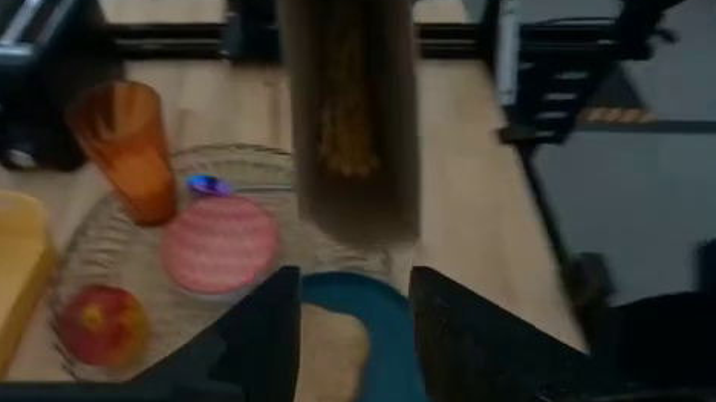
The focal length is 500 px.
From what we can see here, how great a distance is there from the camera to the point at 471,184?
666 millimetres

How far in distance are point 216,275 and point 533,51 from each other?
629mm

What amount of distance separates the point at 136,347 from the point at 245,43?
0.505m

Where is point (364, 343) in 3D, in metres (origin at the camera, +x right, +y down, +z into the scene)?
(0.006, 0.145, 0.506)

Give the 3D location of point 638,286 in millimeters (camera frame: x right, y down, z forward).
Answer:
(860, 265, 1586)

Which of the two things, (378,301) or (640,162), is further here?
(640,162)

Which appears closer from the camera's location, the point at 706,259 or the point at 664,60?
the point at 706,259

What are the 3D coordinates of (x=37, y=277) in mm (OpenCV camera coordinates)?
(-340, 81, 496)

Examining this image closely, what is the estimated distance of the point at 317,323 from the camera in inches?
20.35

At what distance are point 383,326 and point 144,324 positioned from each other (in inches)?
9.32

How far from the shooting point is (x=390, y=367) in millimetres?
493

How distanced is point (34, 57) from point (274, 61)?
1.173 ft

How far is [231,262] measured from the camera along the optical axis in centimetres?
49.4

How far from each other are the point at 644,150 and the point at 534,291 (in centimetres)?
166.6

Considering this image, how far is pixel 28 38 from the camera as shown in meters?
0.542

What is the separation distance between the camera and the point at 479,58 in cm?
83.4

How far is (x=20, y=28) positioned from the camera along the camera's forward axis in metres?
0.553

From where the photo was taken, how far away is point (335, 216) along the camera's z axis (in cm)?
25.4

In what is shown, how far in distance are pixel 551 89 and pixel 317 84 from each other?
751 millimetres

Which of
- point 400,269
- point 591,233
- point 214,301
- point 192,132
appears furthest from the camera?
point 591,233

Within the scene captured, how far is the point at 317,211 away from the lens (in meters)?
0.254

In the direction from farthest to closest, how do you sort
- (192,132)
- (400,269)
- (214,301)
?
(192,132)
(400,269)
(214,301)

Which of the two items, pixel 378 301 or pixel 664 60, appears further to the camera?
pixel 664 60
